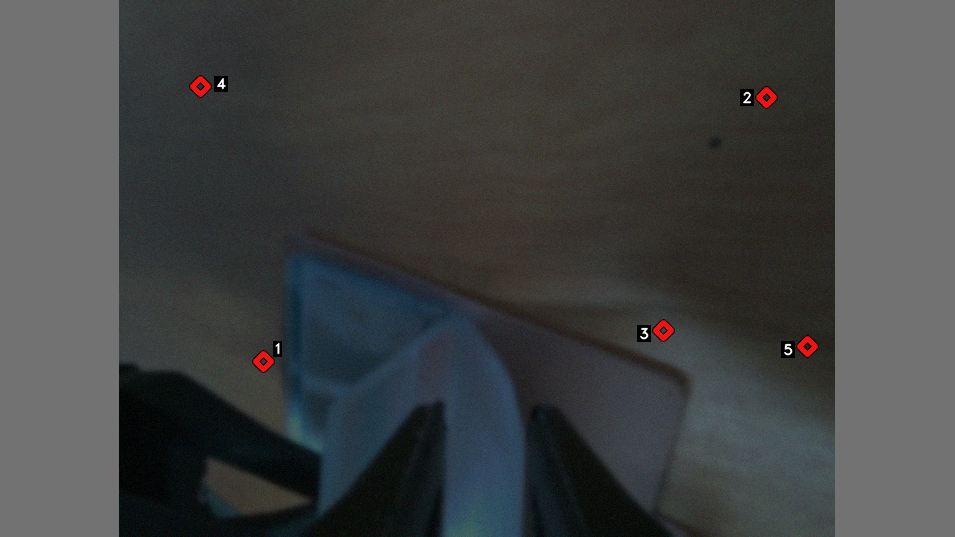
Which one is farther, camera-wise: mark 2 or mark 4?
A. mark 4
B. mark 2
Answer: A.
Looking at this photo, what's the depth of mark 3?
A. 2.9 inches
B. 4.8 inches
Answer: B.
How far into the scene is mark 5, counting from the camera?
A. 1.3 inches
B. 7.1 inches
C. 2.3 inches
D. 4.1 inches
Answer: D.
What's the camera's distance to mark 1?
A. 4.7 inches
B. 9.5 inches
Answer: B.
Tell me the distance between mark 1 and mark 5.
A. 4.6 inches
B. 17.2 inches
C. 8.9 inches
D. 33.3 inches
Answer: C.
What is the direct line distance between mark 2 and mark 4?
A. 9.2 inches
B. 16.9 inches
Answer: A.
